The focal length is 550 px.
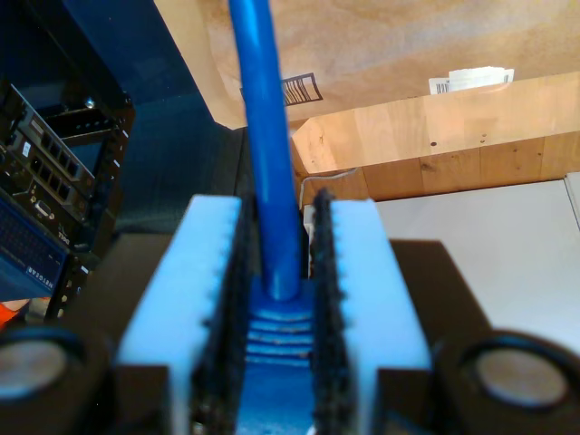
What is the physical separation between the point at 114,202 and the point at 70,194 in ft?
0.206

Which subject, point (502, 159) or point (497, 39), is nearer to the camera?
point (497, 39)

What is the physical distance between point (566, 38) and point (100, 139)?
49.0 cm

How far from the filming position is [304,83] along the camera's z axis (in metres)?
0.555

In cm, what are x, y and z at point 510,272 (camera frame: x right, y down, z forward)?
(75.5, 20.0, 196.2)

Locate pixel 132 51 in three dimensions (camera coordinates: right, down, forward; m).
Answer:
(-0.173, -0.174, 0.588)

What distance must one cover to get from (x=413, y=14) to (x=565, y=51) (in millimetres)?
147

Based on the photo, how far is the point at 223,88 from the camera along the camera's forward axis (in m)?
0.574

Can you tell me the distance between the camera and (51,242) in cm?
48.8

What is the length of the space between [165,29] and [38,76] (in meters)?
0.150

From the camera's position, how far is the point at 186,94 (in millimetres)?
638

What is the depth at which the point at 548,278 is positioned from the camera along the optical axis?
1915mm

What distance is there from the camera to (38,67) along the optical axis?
577 mm

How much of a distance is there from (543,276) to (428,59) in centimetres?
162.2

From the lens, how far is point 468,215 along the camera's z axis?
2170 mm

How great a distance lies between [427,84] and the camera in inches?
21.64

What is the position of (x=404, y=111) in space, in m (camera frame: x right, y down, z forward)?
(0.144, -0.139, 0.737)

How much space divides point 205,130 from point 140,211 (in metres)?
0.264

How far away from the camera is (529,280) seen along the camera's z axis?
1923mm

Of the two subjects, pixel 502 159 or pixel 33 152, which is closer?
pixel 33 152

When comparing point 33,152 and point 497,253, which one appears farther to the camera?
point 497,253
